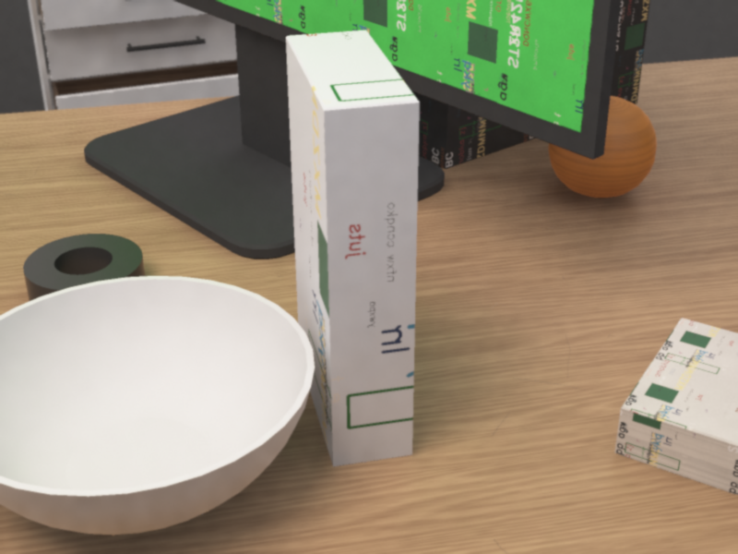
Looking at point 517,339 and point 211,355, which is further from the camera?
point 517,339

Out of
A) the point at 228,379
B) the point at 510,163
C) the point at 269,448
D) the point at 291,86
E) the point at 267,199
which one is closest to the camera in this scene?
the point at 269,448

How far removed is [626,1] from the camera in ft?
2.659

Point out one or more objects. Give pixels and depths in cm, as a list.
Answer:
- bowl [144,401]: 52.1 cm

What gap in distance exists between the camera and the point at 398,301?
45.2cm

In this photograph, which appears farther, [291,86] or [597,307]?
[597,307]

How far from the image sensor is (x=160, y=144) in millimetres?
777

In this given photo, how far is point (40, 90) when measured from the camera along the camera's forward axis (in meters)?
3.080

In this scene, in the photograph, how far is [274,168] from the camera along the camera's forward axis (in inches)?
29.17

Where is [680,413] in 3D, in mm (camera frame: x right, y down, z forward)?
(135, 59, 478)

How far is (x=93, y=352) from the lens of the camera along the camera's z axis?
524 millimetres

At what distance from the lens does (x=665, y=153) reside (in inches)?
30.89

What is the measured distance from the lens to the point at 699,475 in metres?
0.476

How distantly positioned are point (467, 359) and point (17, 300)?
25.3 centimetres

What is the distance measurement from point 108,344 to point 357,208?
167 mm

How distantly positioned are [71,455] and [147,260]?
18.5cm

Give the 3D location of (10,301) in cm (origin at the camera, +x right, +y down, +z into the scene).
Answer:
(-20.0, 1.4, 61.2)

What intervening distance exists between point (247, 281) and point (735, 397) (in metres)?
0.278
